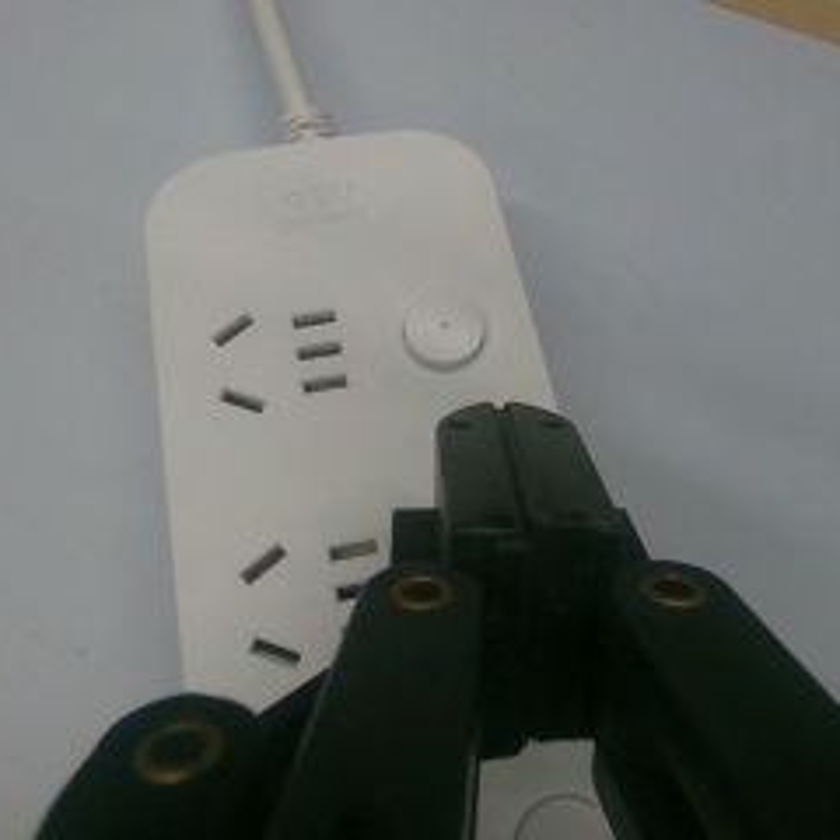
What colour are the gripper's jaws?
Black
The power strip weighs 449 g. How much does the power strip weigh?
449 g
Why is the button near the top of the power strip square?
It isn't square; it's round.
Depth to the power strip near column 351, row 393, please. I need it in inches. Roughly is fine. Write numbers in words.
five inches
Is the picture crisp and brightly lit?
No, it's rather dim and soft.
